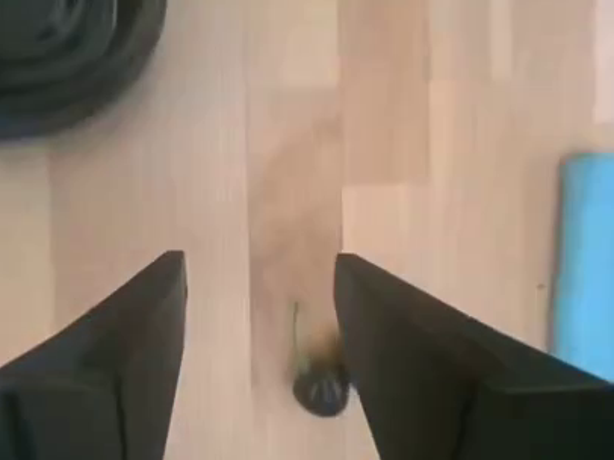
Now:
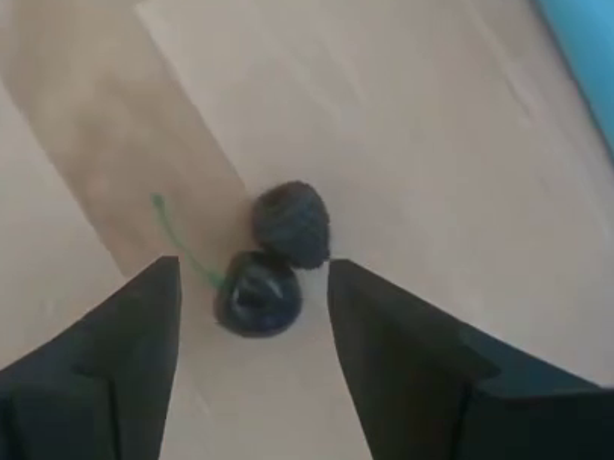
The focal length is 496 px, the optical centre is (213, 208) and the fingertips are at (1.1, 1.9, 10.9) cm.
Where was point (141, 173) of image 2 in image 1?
[294, 283]
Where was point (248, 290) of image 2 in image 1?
[323, 387]
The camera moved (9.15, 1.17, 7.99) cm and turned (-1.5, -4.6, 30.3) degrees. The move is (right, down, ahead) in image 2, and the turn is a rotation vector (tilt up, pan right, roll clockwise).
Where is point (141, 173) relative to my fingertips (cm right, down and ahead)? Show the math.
Same point in image 1: (294, 283)
Lens distortion: small
Without the rotation = (294, 283) rotated by (1.5, 4.6, -30.3) degrees = (358, 209)
Disparity in x = 358 - 141 = 217 px
Pixels from centre = 358 - 213 = 145 px
Depth = (focal length * move right - pixels from centre * move ahead) / disparity = (496 * 9.15 - 145 * 7.99) / 217 = (4538.4 - 1158.55) / 217 = 3379.85 / 217 = 15.6 cm
Right of the camera = (x - centre x) * depth / focal length = (141 - 213) * 15.6 / 496 = -2.3 cm
Down from the camera = (y - centre y) * depth / focal length = (173 - 208) * 15.6 / 496 = -1.1 cm
From the fingertips = (right, down, depth) - fingertips = (-2.3, -1.1, 15.6) - (1.1, 1.9, 10.9) = (-3.4, -3.0, 4.7) cm
Between the fingers? no
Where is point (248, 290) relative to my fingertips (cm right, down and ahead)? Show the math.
Same point in image 1: (323, 387)
Lens distortion: small
Without the rotation = (323, 387) rotated by (1.5, 4.6, -30.3) degrees = (437, 286)
Disparity in x = 437 - 248 = 189 px
Pixels from centre = 437 - 213 = 224 px
Depth = (focal length * move right - pixels from centre * move ahead) / disparity = (496 * 9.15 - 224 * 7.99) / 189 = (4538.4 - 1789.76) / 189 = 2748.64 / 189 = 14.5 cm
Right of the camera = (x - centre x) * depth / focal length = (248 - 213) * 14.5 / 496 = 1.0 cm
Down from the camera = (y - centre y) * depth / focal length = (290 - 208) * 14.5 / 496 = 2.4 cm
From the fingertips = (right, down, depth) - fingertips = (1.0, 2.4, 14.5) - (1.1, 1.9, 10.9) = (-0.1, 0.5, 3.6) cm
Between the fingers? no
